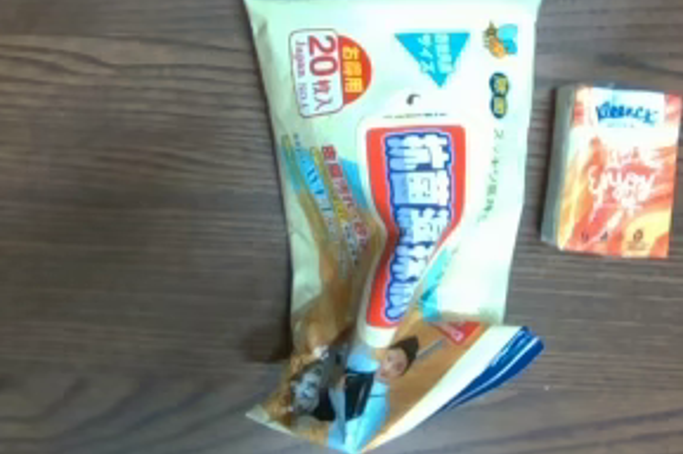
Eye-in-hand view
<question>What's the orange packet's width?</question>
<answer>The orange packet has a width of 5.4 cm.</answer>
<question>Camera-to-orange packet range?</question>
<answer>The camera's distance to the orange packet comes out to 34.0 cm.</answer>
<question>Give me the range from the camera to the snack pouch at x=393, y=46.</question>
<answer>In camera coordinates, the snack pouch at x=393, y=46 has a depth of 32.7 cm.</answer>
